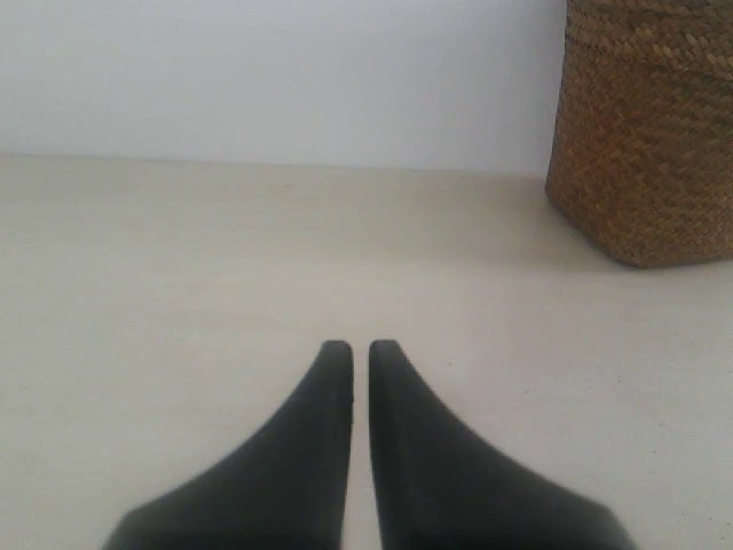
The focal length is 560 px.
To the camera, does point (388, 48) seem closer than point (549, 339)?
No

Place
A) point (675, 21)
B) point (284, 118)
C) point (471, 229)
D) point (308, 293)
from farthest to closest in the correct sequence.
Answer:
point (284, 118) > point (471, 229) > point (308, 293) > point (675, 21)

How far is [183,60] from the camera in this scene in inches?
24.80

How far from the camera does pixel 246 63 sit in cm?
62.7

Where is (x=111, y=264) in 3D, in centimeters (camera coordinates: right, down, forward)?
(-22.1, 1.3, 49.7)

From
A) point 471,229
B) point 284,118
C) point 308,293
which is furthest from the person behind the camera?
point 284,118

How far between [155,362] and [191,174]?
1.054ft

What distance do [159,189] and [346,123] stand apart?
22.3 centimetres

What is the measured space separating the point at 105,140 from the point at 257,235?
28.0cm

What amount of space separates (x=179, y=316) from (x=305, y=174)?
0.929 feet

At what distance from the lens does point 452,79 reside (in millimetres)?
625

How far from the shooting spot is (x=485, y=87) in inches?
24.77

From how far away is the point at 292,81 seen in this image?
0.635 metres

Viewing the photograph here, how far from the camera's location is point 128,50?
629 mm

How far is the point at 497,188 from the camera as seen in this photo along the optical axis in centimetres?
65.3

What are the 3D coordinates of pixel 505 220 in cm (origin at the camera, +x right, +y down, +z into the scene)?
(14.7, -3.0, 58.8)

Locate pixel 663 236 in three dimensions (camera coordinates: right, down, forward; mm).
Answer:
(250, -11, 476)

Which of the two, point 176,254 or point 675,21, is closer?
point 675,21

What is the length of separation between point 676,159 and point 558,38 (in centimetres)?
22.5

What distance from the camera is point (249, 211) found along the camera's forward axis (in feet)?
1.933

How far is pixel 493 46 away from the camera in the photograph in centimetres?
60.6

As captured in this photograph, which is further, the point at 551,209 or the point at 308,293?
the point at 551,209

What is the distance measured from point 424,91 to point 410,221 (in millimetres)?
159
